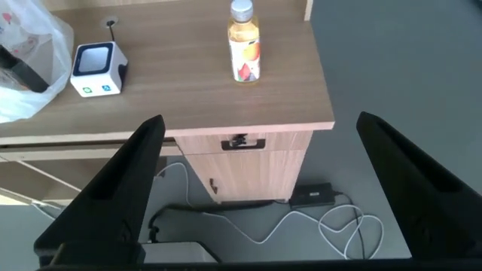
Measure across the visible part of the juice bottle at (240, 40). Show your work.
Actual size ~ 5.9 cm
Opposite edges: (229, 41), (259, 40)
Size in the image = sqrt((259 - 229)**2 + (41 - 40)**2) = 30 px
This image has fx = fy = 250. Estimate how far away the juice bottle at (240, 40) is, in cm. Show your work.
Depth = focal length * actual size / size in the image = 250 * 5.9 / 30 = 49.2 cm
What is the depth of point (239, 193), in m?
0.972
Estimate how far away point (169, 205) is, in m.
1.150
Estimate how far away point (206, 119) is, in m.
0.533
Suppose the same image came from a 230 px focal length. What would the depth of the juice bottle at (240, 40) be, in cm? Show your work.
Depth = focal length * actual size / size in the image = 230 * 5.9 / 30 = 45.2 cm
